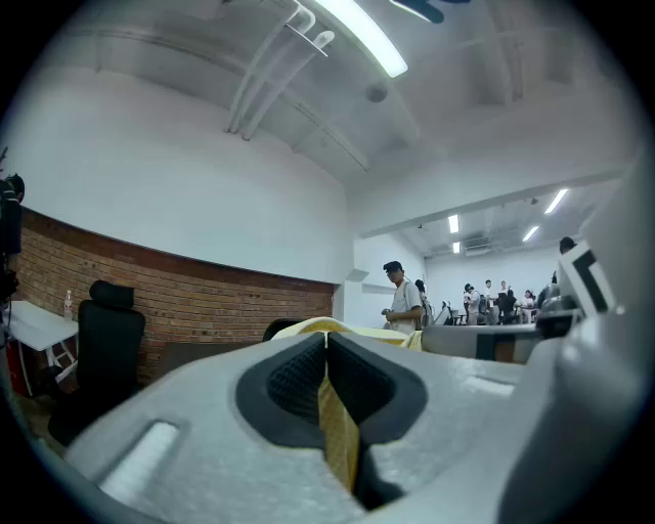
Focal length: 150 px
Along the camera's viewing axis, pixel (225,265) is 1.15 m out.
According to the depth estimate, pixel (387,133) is 1.69 m from the camera.
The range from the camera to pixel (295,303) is 1.71 m.
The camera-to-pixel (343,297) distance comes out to 2.05 m.
